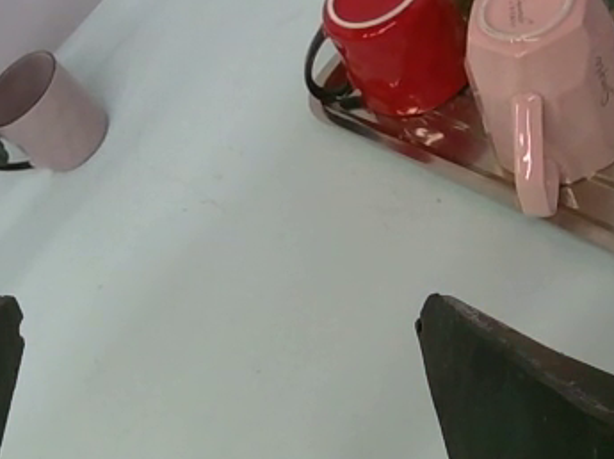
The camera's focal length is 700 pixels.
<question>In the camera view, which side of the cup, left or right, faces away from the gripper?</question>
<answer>right</answer>
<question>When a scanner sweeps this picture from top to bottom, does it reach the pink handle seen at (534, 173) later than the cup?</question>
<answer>yes</answer>
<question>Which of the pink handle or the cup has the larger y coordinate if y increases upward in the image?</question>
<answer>the cup</answer>
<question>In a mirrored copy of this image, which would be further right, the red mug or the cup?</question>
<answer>the red mug</answer>
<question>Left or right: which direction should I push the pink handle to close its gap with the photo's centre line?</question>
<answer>left</answer>
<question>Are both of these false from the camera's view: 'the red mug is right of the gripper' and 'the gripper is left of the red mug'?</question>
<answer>no</answer>
